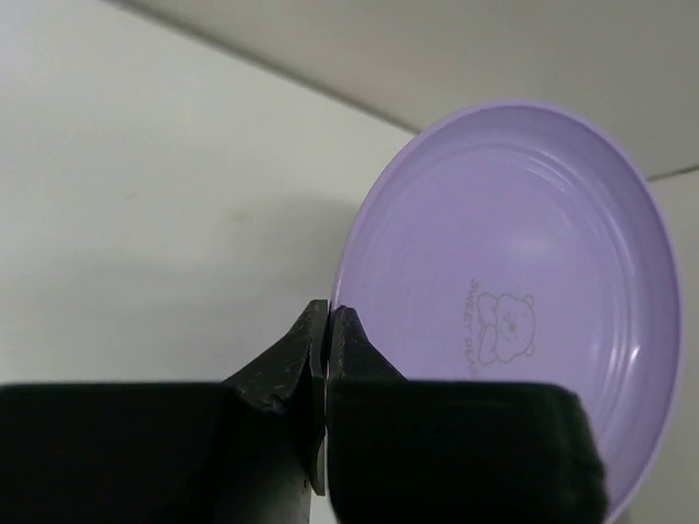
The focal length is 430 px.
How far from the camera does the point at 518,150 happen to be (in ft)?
0.63

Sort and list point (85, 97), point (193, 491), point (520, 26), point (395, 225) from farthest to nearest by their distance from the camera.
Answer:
point (520, 26) → point (85, 97) → point (395, 225) → point (193, 491)

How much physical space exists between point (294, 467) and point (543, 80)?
47.3 centimetres

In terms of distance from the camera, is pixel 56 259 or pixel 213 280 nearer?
pixel 56 259

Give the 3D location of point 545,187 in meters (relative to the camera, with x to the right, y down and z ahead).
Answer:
(0.092, -0.037, 0.200)

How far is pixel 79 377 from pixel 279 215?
196 mm

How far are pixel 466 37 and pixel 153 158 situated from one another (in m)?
0.28

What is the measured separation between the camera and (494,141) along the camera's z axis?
0.605ft

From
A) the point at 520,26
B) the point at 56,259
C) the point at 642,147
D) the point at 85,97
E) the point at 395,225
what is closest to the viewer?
the point at 395,225

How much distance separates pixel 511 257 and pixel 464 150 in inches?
2.10

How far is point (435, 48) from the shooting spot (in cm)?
38.6

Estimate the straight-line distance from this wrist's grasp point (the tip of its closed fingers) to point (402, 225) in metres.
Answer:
0.05

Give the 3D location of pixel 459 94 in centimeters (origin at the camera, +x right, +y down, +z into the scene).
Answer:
(11.7, -18.3, 45.6)

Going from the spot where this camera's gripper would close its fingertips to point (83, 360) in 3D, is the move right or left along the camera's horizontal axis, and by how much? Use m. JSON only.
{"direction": "left", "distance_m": 0.165}

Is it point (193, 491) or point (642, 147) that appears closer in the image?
point (193, 491)

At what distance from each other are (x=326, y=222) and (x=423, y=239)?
0.25 meters

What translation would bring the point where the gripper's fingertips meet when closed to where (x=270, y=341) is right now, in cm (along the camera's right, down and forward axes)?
(-6.0, 4.6, 21.0)

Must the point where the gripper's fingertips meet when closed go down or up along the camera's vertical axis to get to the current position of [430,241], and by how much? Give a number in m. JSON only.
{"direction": "up", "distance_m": 0.027}

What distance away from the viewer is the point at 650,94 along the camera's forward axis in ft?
1.48

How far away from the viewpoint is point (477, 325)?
0.615 feet

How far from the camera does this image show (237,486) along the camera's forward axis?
4.3 cm

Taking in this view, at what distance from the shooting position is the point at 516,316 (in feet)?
0.64

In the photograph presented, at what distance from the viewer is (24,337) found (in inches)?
10.06

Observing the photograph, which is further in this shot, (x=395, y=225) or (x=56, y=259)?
(x=56, y=259)

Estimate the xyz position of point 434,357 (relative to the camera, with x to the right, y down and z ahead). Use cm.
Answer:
(3.5, 3.8, 17.8)

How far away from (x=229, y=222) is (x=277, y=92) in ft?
0.47

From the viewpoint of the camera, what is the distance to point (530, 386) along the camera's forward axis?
0.114ft
